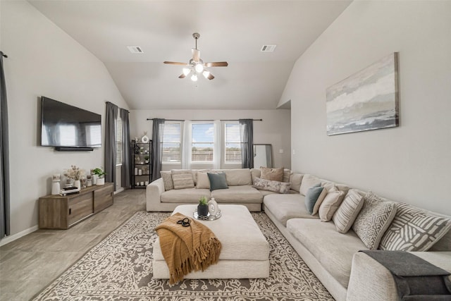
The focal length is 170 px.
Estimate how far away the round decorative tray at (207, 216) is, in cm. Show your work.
Edges: (192, 214), (221, 216)
True size: about 36.0 cm
Apparent size = sqrt((221 - 192)^2 + (216 - 214)^2) = 29 px
Distance from the camera = focal length * true size / apparent size = 170 * 36.0 / 29 = 211.0 cm
